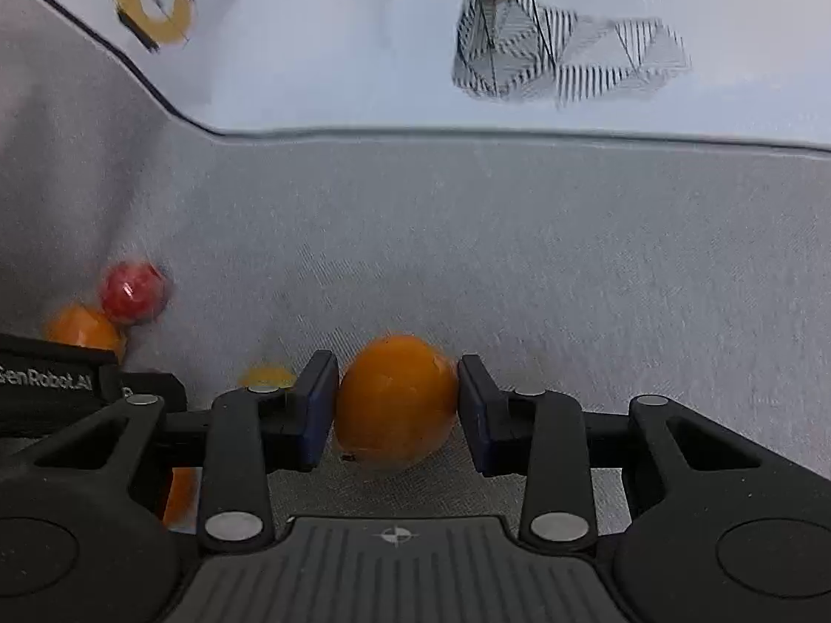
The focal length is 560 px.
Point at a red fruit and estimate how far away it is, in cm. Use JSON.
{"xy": [129, 293], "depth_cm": 23.3}
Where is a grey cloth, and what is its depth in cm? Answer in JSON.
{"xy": [807, 300], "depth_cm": 16.2}
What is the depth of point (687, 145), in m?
0.218
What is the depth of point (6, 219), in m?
0.214
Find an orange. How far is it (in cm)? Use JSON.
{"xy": [396, 396], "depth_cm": 13.0}
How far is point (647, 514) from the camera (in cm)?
5.7
